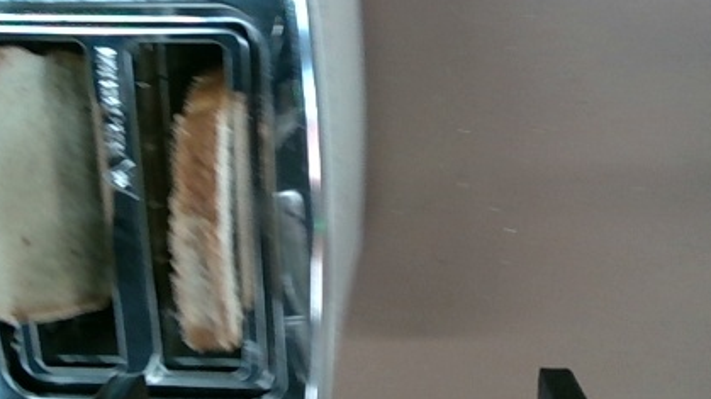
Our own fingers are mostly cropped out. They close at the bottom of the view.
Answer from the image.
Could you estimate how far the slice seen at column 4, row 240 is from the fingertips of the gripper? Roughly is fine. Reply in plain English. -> It measures 14 cm.
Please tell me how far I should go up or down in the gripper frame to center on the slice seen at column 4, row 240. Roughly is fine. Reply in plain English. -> Shift 2 cm up.
